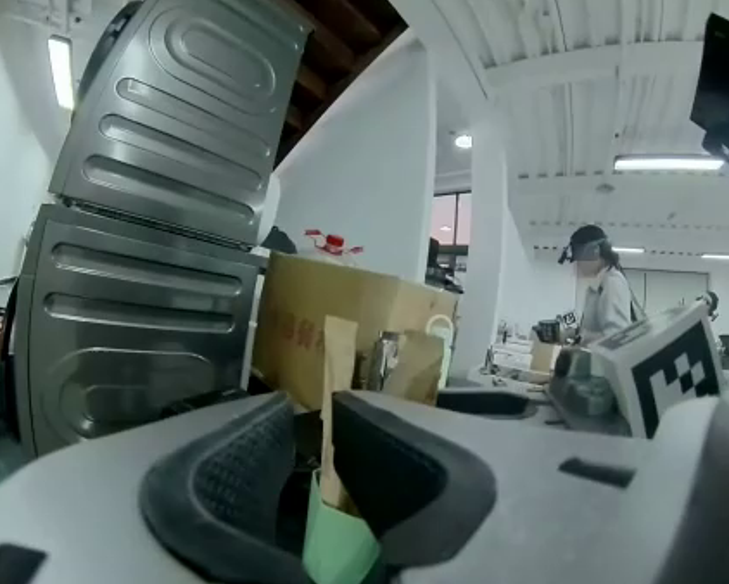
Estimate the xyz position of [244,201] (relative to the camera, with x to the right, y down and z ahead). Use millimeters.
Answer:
(-284, -219, 557)

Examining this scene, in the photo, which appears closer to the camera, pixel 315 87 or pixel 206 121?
pixel 206 121

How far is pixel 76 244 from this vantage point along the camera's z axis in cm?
29.0

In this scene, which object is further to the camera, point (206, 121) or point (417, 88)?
point (417, 88)

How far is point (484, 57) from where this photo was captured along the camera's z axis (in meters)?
1.470

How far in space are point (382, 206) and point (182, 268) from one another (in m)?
1.118

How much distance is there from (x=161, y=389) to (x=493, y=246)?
2.006 metres

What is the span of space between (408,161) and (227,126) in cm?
104.1

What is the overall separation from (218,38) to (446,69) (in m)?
1.599

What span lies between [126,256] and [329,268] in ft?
1.732

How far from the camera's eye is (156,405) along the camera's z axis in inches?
17.63

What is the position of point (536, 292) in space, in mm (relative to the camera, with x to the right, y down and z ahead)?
(3679, 66, 5277)

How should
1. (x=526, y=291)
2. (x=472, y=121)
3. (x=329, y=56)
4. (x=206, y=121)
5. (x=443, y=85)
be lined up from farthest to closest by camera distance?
(x=526, y=291) → (x=472, y=121) → (x=443, y=85) → (x=329, y=56) → (x=206, y=121)

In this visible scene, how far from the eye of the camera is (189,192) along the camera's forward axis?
17.61 inches

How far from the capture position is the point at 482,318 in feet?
5.975

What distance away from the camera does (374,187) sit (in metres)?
1.422

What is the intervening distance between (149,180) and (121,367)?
0.389 meters

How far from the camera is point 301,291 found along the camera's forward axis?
824 millimetres

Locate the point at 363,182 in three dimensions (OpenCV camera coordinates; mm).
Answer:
(9, -649, 1473)

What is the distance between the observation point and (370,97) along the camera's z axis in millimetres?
1508

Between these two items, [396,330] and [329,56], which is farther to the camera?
[329,56]

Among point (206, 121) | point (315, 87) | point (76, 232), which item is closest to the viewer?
point (76, 232)

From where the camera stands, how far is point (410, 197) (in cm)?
128.3
